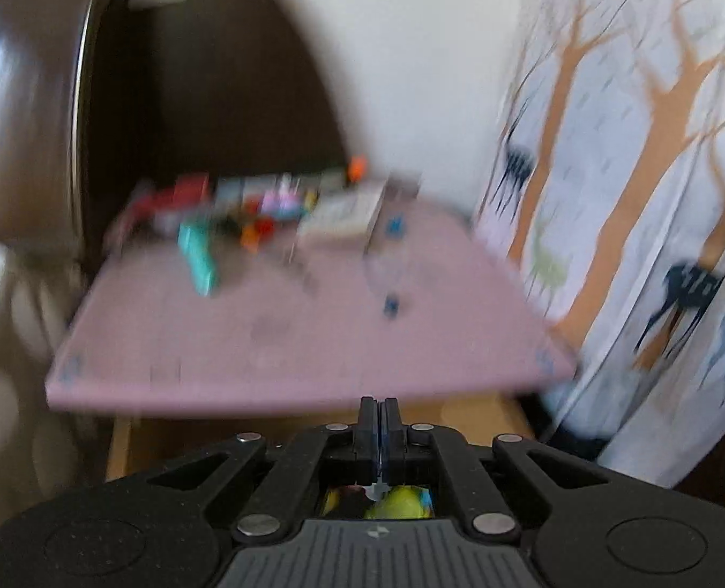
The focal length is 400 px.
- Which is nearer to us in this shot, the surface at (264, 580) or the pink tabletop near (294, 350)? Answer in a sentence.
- In the comparison between the surface at (264, 580) and the pink tabletop near (294, 350), the closer to the camera is the surface at (264, 580).
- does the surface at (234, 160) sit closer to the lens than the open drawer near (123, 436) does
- No
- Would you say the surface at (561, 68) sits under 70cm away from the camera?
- Yes
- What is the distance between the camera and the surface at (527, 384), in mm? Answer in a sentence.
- The depth of the surface at (527, 384) is 329mm.
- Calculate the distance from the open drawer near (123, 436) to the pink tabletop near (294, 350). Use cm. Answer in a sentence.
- A straight line from the open drawer near (123, 436) to the pink tabletop near (294, 350) would be 17.1cm long.
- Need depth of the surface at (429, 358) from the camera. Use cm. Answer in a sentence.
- The surface at (429, 358) lies at roughly 33.3cm from the camera.
